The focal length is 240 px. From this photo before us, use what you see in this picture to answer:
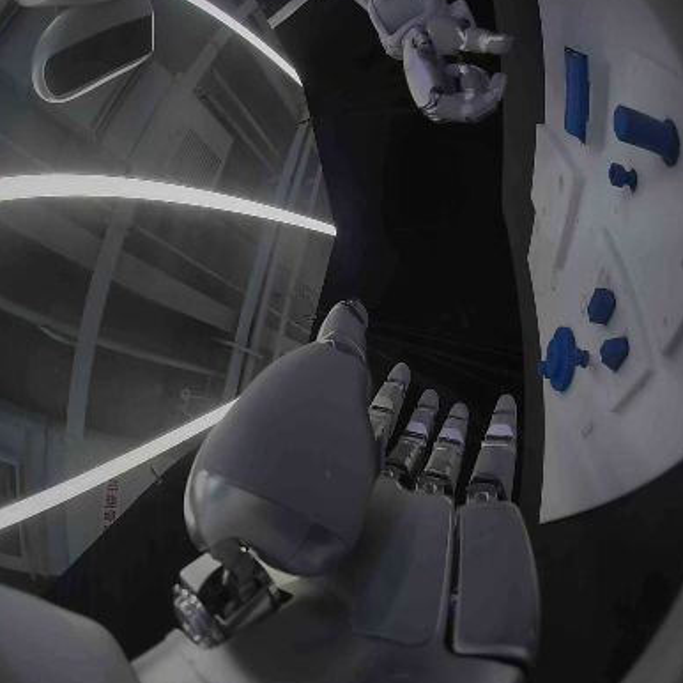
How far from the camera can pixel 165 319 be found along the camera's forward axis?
1.94 metres

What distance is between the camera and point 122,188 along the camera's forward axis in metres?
0.87

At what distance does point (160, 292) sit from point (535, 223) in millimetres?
2538

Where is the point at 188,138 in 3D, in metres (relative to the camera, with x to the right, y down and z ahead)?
(-1.608, -1.720, 1.847)

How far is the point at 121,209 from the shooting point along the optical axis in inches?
50.91

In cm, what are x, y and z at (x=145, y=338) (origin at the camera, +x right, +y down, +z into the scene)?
(-183.0, -0.1, 178.5)

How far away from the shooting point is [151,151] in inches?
61.42

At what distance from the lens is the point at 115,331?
149.6cm

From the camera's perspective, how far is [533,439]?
276 mm

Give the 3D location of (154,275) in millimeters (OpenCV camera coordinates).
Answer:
(-1703, -474, 1741)

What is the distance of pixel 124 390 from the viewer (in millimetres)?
1648

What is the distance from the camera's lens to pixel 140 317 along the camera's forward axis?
1698mm

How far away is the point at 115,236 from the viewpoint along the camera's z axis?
51.24 inches
